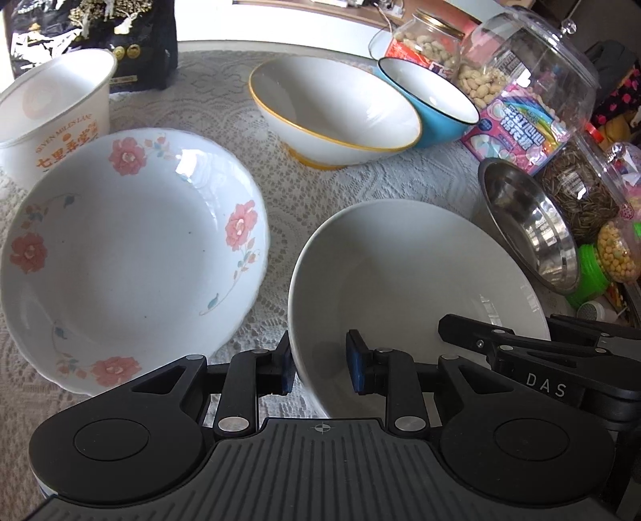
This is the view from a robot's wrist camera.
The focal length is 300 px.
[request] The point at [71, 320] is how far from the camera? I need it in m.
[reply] The camera is 0.135 m from the point at [71, 320].
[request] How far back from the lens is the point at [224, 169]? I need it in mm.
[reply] About 193 mm from the camera.
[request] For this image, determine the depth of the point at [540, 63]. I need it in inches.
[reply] I'd estimate 11.8 in.
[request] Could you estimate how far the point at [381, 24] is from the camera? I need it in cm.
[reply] Looks like 126.4 cm.
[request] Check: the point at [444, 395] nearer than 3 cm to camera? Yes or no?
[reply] No
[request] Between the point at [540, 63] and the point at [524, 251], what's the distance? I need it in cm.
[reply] I'd say 32.5 cm.
